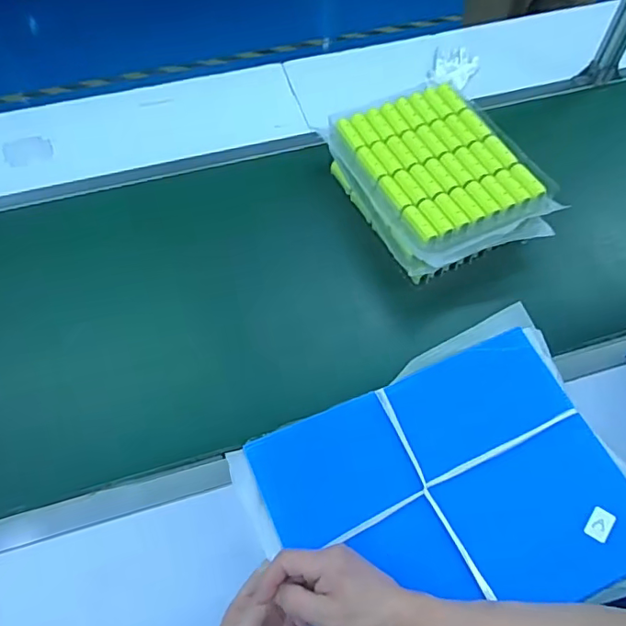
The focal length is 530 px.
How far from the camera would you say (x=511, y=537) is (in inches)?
19.21

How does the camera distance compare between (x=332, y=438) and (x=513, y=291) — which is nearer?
(x=332, y=438)

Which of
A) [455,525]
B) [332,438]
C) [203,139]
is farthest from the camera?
[203,139]

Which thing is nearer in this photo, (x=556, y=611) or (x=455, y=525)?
(x=556, y=611)

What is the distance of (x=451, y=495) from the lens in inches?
20.02

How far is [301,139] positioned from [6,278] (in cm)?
59.8

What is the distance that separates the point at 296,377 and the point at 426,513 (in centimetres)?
61.4

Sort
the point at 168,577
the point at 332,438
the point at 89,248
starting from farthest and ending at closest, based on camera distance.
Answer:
the point at 89,248
the point at 168,577
the point at 332,438

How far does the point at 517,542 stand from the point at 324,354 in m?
0.652

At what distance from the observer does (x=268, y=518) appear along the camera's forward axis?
511 mm

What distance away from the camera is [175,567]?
0.802 meters

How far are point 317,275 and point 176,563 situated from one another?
61.5 centimetres

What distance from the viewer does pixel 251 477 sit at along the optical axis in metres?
0.530

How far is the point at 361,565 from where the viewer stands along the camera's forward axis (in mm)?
427

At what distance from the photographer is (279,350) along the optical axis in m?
1.103

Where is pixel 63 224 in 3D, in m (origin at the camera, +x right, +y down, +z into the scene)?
(-0.449, -0.154, 0.990)

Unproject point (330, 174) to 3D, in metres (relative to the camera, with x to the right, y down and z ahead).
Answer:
(0.036, -0.274, 1.106)

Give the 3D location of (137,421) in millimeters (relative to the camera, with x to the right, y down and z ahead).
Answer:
(-338, 211, 1005)

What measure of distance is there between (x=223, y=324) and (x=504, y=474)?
70.3 centimetres

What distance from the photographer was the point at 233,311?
110.4cm

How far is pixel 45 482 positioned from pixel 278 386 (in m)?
0.461

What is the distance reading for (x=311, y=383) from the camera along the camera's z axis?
3.589 feet

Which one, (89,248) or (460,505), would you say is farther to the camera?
(89,248)
